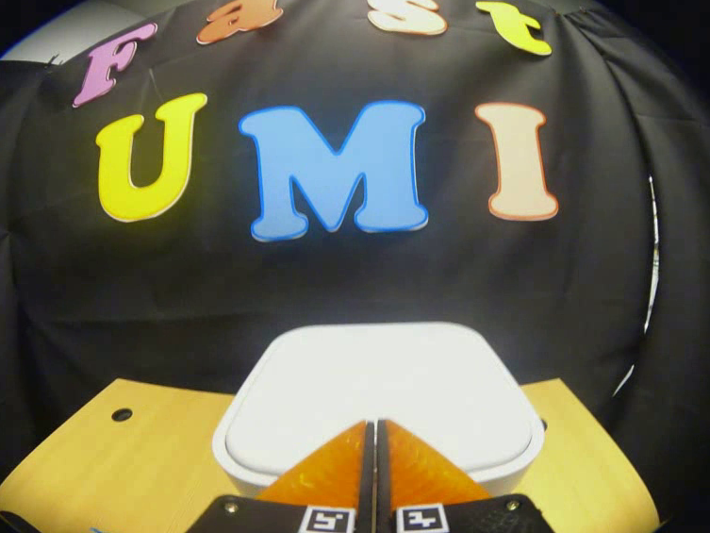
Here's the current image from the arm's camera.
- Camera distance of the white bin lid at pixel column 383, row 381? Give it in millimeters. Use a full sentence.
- The camera sees the white bin lid at pixel column 383, row 381 at a depth of 202 mm.
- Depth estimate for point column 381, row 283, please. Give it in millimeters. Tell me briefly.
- The camera depth at point column 381, row 283 is 571 mm.
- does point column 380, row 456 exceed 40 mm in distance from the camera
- Yes
